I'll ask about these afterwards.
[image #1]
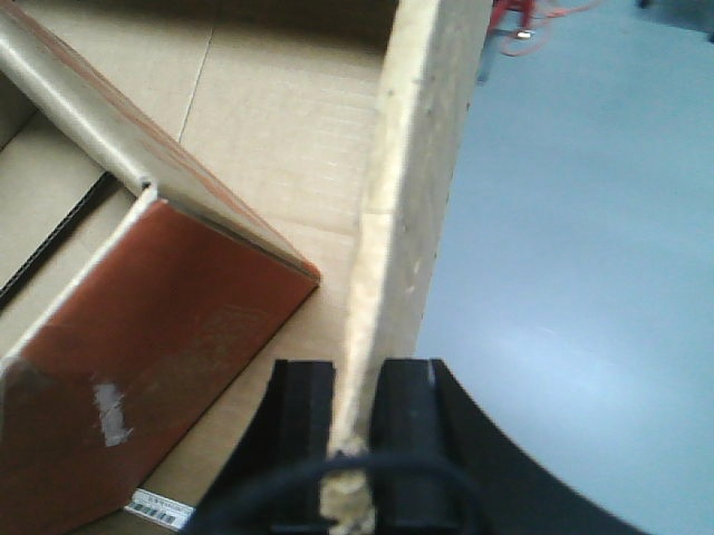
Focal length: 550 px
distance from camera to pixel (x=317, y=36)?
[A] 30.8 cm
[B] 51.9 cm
[A] 30.8 cm
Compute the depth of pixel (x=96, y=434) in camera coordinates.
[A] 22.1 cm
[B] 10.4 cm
[A] 22.1 cm
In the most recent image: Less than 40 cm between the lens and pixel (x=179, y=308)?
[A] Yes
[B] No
[A] Yes
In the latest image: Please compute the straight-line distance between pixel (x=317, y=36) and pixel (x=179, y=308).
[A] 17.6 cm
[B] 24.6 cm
[A] 17.6 cm
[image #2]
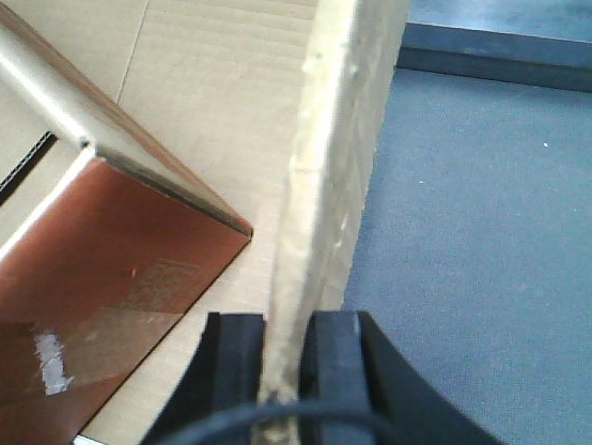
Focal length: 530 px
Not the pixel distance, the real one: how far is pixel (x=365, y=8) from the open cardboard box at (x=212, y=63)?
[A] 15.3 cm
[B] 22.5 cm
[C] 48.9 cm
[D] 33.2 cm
[B] 22.5 cm
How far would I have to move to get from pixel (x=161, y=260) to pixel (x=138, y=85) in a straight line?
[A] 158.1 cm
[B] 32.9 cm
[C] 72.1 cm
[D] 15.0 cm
[D] 15.0 cm
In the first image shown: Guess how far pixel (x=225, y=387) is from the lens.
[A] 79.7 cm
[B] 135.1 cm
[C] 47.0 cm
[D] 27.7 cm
[D] 27.7 cm
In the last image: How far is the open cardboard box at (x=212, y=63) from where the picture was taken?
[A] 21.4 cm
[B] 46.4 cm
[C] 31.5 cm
[C] 31.5 cm
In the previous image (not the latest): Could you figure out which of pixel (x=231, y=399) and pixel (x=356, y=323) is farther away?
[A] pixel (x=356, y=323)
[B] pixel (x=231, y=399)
[B] pixel (x=231, y=399)
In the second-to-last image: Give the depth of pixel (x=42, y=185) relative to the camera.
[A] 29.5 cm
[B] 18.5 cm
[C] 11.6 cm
[A] 29.5 cm
